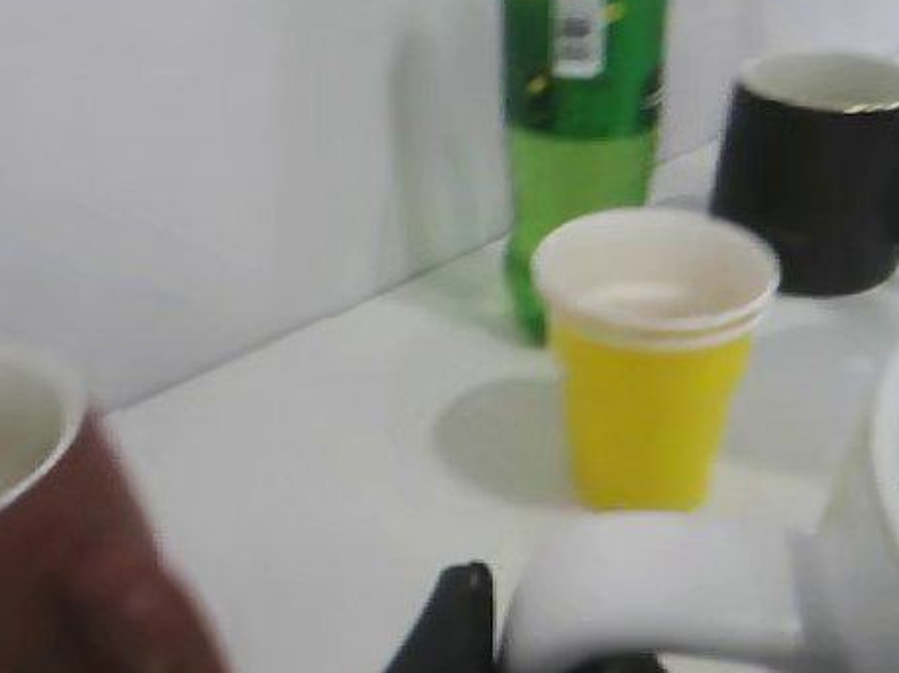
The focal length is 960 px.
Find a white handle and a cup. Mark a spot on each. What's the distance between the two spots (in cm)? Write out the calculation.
White handle: at (627, 583), depth ≈ 9.0 cm
Cup: at (827, 132), depth ≈ 39.7 cm
Difference across the image ≈ 17.1 cm
Depth difference = 39.7 − 9.0 = 30.7 cm
Distance = √(difference across the image² + depth difference²) = √(17.1² + 30.7²) = 35.1 cm
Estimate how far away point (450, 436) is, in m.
0.354
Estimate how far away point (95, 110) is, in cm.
31.6
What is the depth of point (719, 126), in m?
0.593
